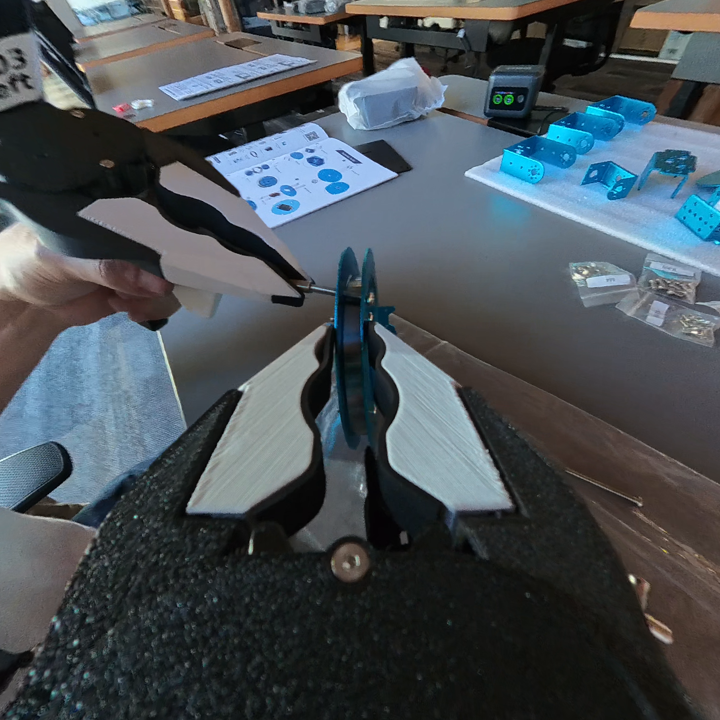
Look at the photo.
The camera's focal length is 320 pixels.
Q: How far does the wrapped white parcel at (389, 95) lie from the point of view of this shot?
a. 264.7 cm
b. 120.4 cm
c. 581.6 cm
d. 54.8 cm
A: d.
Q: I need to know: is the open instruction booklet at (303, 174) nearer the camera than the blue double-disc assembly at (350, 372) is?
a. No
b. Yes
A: a.
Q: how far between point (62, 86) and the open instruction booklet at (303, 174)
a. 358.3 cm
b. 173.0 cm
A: b.
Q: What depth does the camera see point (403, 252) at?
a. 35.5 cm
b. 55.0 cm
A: a.
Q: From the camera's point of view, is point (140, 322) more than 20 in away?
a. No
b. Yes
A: a.
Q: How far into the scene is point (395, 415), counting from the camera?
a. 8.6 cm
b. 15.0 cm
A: a.
